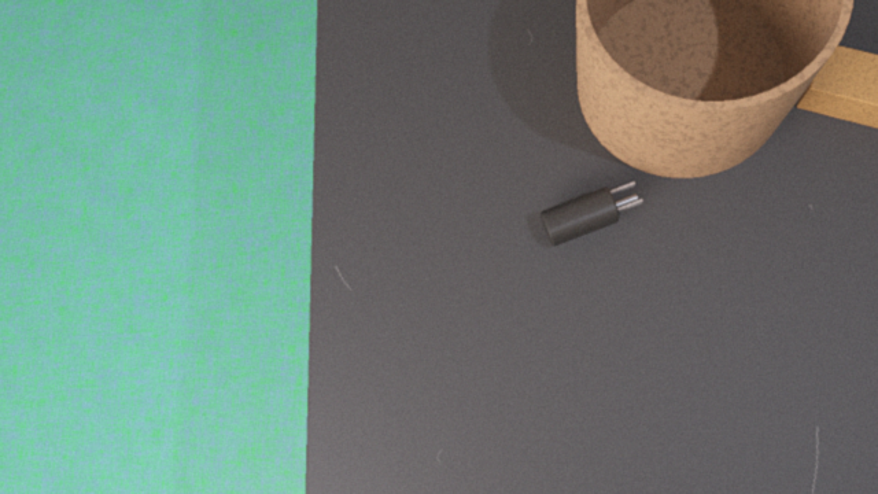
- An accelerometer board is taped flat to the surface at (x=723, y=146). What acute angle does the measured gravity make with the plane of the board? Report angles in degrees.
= 1
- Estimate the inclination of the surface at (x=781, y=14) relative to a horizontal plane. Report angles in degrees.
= 89
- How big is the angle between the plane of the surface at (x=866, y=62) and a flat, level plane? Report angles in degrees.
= 0
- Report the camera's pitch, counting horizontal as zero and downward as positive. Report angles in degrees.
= 74
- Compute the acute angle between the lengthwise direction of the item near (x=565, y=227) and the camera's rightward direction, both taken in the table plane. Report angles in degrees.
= 20
